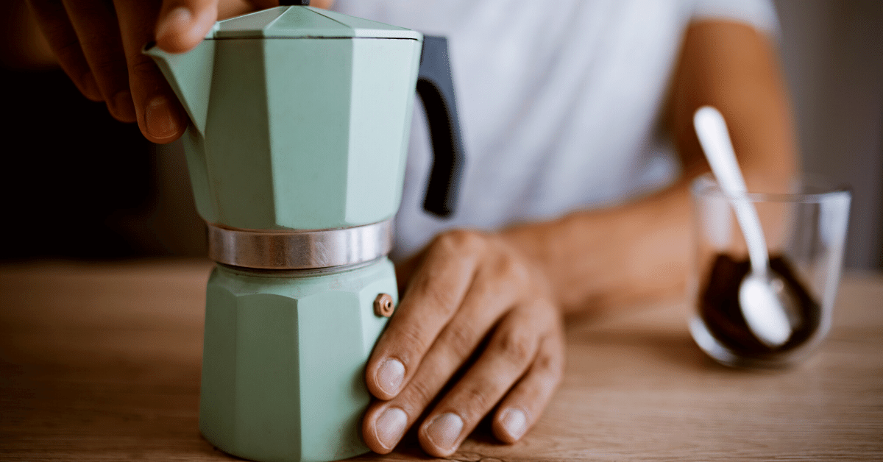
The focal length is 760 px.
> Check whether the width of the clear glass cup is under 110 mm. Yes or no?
Yes.
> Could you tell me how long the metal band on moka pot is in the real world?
68 mm.
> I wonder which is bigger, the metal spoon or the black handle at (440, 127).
The metal spoon.
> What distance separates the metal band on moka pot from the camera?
281 mm.
